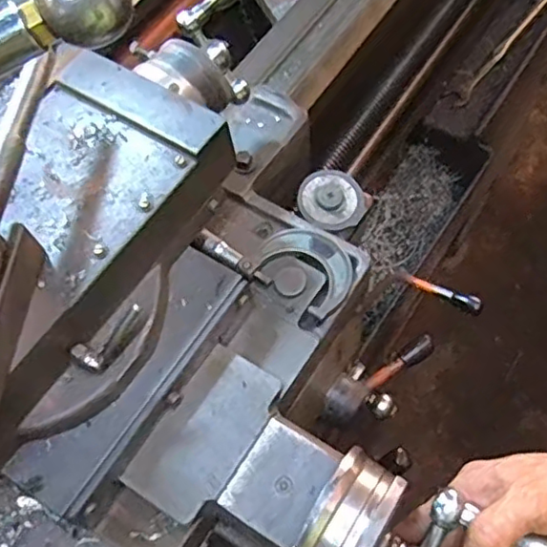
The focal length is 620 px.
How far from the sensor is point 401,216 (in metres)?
1.082

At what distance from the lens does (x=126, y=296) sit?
0.423 m

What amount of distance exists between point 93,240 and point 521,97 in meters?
1.452

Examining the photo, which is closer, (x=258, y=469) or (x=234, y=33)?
(x=258, y=469)

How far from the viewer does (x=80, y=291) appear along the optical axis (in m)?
0.382

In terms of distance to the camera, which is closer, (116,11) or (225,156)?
(116,11)

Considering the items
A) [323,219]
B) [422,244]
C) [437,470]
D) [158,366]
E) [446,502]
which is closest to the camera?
[446,502]

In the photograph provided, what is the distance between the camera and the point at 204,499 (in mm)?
404

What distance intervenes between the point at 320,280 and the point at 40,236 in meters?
0.202

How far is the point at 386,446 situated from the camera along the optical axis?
1.286 meters

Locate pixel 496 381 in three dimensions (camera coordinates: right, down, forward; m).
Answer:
(0.495, 0.240, 1.337)

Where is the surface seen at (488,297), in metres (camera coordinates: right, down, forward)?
(0.521, 0.058, 1.466)

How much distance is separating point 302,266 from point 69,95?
20.9 centimetres

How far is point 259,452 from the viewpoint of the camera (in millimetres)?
413

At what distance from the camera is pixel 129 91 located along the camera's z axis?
0.442m

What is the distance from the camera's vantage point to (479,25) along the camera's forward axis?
107.5cm

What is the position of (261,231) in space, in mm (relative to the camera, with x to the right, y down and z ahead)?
(-10, -36, 531)

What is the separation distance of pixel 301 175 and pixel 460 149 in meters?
0.542

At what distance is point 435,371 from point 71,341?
3.629 ft

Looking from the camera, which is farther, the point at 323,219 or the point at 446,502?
the point at 323,219

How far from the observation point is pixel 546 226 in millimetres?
1495

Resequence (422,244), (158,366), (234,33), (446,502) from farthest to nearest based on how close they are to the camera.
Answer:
1. (422,244)
2. (234,33)
3. (158,366)
4. (446,502)

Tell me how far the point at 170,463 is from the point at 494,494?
8.28 inches
